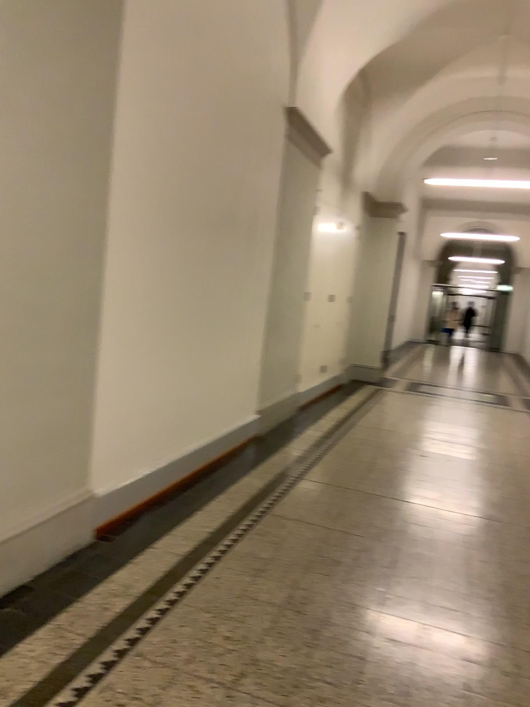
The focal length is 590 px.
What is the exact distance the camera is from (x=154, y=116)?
10.1 ft

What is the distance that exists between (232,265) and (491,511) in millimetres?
2546

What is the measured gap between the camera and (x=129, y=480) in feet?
11.0

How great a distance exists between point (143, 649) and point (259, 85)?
3.77m

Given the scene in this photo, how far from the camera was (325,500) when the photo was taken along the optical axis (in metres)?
4.02

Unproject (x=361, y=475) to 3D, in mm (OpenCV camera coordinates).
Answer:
(773, 1023, 4641)

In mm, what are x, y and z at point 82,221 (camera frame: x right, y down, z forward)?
(-816, -562, 2639)

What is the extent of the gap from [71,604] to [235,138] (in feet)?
9.98

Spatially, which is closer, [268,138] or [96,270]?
[96,270]

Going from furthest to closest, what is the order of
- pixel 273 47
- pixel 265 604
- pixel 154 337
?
pixel 273 47
pixel 154 337
pixel 265 604

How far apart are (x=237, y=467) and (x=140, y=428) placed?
1.35 metres

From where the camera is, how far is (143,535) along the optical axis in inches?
124

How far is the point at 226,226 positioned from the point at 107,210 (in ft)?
4.64

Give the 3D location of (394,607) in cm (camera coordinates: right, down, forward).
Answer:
(60, 121, 271)

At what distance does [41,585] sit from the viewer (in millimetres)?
2561

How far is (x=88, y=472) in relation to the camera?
294 cm

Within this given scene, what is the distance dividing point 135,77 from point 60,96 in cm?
59

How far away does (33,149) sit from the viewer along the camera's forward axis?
2.29 meters

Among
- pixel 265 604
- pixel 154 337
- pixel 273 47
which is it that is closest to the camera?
pixel 265 604

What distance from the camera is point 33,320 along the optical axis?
2418 mm

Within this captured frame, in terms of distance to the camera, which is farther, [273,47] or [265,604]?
[273,47]

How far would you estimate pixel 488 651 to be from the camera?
2.47 metres

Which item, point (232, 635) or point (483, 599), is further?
point (483, 599)
